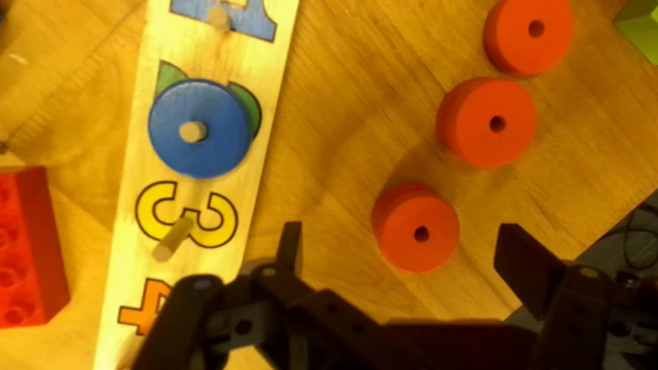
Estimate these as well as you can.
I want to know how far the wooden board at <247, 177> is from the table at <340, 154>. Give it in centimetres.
4.3 centimetres
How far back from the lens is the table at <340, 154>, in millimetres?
172 millimetres
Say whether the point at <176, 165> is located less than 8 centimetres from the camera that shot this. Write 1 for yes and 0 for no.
0
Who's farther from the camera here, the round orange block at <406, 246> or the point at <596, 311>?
The round orange block at <406, 246>
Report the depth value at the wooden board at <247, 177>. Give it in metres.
0.157 metres
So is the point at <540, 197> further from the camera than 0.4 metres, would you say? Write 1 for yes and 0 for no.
0
